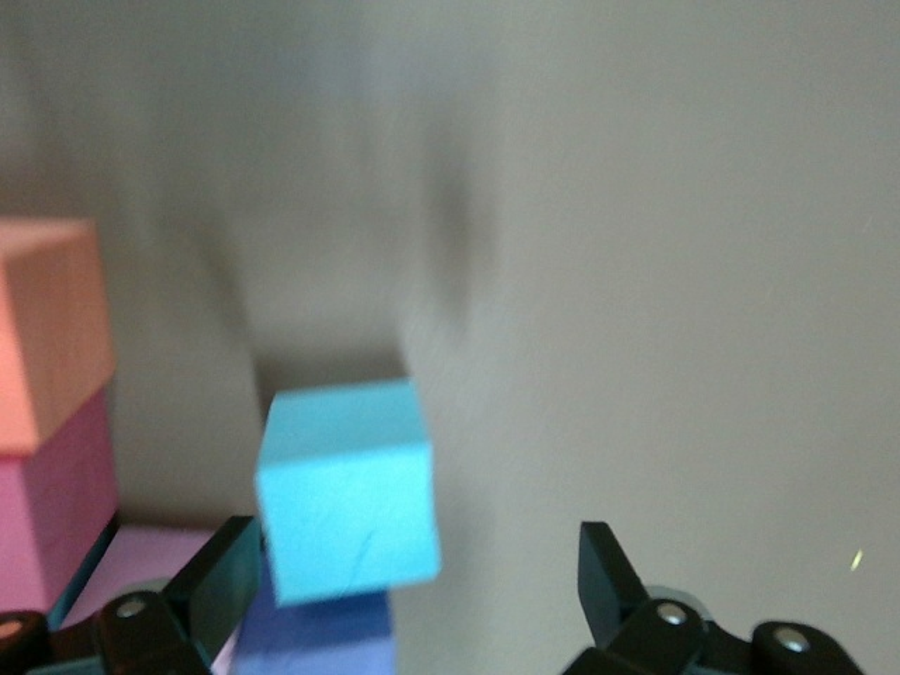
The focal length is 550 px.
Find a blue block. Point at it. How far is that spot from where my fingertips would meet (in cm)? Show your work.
Where the fingertips would meet: pixel (420, 549), depth ≈ 16.4 cm
Blue block: pixel (345, 456), depth ≈ 17.2 cm
Forward = object depth − fingertip depth = 17.2 − 16.4 = 0.8 cm
Right of the fingertips ≈ -2.4 cm
Down from the fingertips ≈ -2.7 cm
Straight-line distance = √(forward² + right² + down²) = √(0.8² + (-2.4)² + (-2.7)²) = 3.7 cm
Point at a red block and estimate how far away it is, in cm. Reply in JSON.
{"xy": [58, 492], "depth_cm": 18.9}
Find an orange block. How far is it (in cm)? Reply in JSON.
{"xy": [58, 359], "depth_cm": 17.8}
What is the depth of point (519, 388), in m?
0.255
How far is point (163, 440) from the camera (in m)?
0.233
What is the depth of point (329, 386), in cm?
23.7
